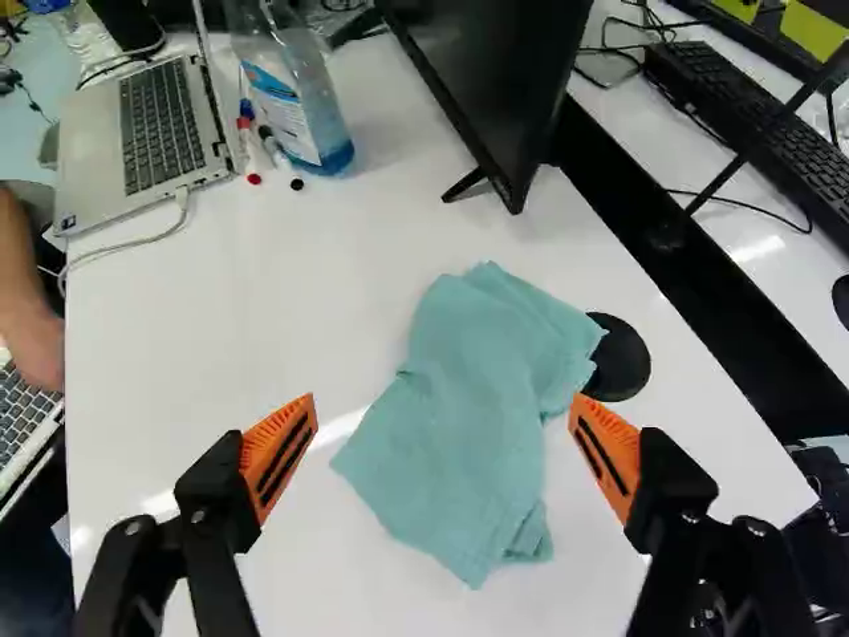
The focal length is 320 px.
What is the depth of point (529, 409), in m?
0.264
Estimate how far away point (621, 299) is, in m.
0.330
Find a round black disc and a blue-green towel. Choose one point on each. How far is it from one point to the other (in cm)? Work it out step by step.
Round black disc: at (618, 358), depth ≈ 30.3 cm
Blue-green towel: at (464, 410), depth ≈ 26.6 cm
Difference in the image plane ≈ 15.7 cm
Depth difference = 30.3 - 26.6 = 3.7 cm
Total distance = √(difference in the image plane² + depth difference²) = √(15.7² + 3.7²) = 16.1 cm
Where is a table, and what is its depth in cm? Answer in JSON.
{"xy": [226, 319], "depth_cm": 33.2}
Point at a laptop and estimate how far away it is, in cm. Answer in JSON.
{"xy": [153, 126], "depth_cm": 43.1}
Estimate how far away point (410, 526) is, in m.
0.243
